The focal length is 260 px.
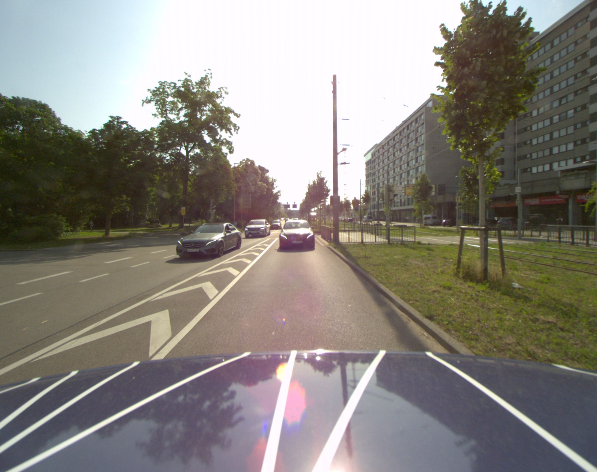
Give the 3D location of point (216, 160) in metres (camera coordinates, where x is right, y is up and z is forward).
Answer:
(-9.10, 8.36, 28.38)

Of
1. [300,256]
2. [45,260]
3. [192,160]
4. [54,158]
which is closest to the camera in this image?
[300,256]

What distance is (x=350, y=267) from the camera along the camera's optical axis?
8.00 meters

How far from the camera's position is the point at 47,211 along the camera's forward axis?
25.0m

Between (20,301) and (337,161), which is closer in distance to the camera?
(20,301)

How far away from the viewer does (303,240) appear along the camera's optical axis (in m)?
13.4

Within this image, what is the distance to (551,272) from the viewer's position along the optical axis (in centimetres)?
785

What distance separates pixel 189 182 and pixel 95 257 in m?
28.7

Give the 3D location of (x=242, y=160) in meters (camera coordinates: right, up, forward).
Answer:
(-9.72, 13.00, 44.24)

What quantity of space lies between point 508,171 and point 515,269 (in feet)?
206

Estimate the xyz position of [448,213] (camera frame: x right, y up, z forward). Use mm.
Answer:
(39762, 6041, 70050)

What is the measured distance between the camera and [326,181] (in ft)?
105

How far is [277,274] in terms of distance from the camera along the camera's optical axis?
26.1 feet

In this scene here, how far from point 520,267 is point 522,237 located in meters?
14.7

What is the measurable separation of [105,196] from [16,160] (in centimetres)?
674

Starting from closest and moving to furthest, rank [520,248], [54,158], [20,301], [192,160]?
[20,301] → [520,248] → [54,158] → [192,160]

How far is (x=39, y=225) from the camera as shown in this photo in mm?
21050

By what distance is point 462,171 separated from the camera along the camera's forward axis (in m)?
23.1

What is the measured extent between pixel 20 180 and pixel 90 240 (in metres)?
6.21

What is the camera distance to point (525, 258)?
10296 millimetres

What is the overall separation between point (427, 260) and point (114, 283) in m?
9.89

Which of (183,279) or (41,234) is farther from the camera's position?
(41,234)

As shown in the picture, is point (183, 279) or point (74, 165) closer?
point (183, 279)
